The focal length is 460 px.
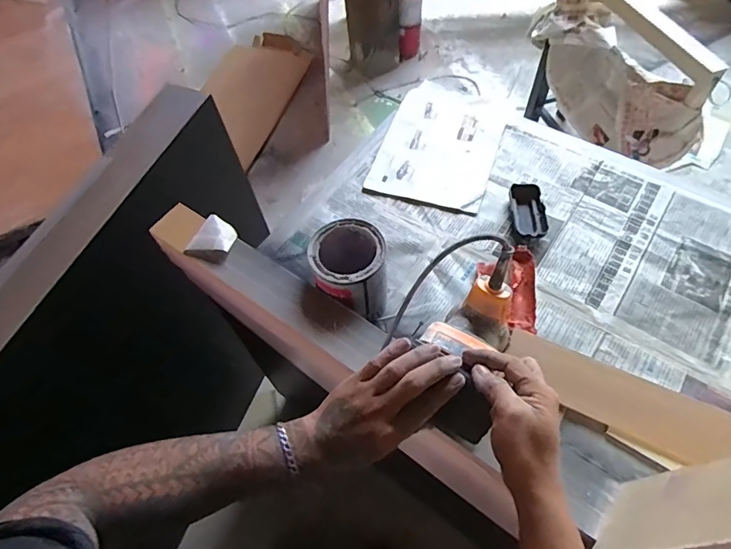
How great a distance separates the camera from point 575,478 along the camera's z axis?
1.623ft

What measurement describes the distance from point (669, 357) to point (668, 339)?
1.03 inches

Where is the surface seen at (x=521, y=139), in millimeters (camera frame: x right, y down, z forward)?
(296, -256, 869)

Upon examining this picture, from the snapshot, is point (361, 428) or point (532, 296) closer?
point (361, 428)

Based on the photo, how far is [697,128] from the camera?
49.56 inches

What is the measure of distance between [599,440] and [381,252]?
369 mm

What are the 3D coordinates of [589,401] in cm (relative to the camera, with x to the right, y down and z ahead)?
(31.3, 17.8, 64.1)

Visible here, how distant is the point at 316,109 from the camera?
2.046 metres

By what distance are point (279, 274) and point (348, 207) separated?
0.229 meters

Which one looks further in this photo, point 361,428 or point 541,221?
point 541,221

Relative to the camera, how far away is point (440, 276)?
72.4 cm

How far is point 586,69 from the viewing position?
1.509 m

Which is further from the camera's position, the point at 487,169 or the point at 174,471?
the point at 487,169

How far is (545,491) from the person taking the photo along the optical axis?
375 millimetres

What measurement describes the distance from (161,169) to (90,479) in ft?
1.855

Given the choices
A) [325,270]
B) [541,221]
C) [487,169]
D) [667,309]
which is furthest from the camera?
[487,169]

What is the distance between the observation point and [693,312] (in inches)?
26.19

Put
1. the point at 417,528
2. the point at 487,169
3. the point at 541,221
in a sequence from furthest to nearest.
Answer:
the point at 417,528
the point at 487,169
the point at 541,221

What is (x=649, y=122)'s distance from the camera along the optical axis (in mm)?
1330

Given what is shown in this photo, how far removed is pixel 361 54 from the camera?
2.165 metres

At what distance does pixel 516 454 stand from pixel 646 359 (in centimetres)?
36.5

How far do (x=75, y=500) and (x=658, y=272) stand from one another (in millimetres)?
787

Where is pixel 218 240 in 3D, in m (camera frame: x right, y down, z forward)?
(-0.213, -0.049, 0.663)
